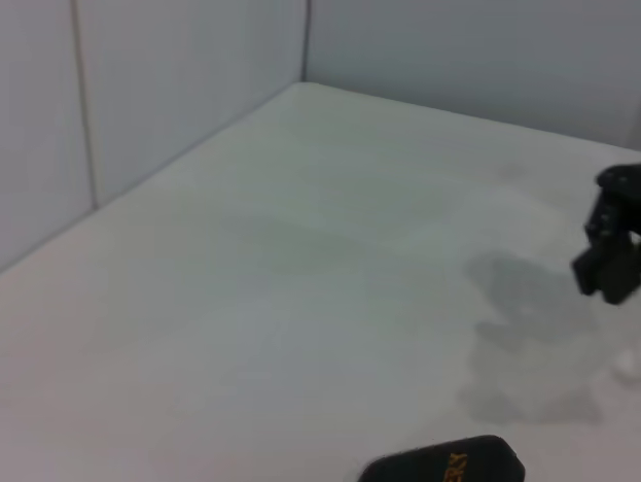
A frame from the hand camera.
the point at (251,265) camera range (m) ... 0.40
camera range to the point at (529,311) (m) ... 0.39
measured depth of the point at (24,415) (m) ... 0.29
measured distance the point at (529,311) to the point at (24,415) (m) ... 0.29
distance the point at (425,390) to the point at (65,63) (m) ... 0.28
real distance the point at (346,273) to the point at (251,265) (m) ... 0.06
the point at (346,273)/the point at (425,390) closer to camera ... point at (425,390)
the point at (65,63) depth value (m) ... 0.37
